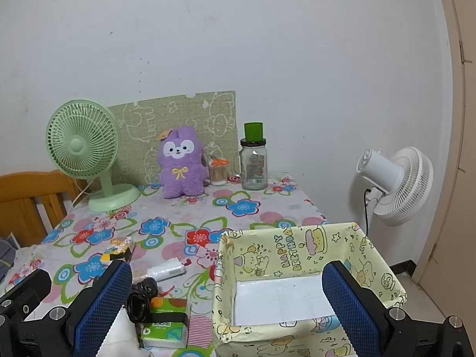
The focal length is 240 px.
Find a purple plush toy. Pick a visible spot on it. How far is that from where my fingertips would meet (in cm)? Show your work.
Where the fingertips would meet: pixel (228, 261), depth ≈ 12.9 cm
Purple plush toy: pixel (179, 156), depth ≈ 66.3 cm
Ahead = object depth − fingertip depth = 66.3 − 12.9 = 53.4 cm
Right of the fingertips ≈ -13.3 cm
Down from the fingertips ≈ -14.8 cm
Total distance = √(ahead² + right² + down²) = √(53.4² + (-13.3)² + (-14.8)²) = 57.0 cm
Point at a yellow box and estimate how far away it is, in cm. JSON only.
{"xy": [289, 252], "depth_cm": 32.1}
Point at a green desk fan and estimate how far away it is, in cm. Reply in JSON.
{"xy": [82, 131], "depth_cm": 49.4}
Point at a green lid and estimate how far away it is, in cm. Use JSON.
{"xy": [252, 128], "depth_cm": 61.8}
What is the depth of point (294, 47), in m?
0.65
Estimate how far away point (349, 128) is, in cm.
76.2
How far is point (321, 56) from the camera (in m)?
0.66
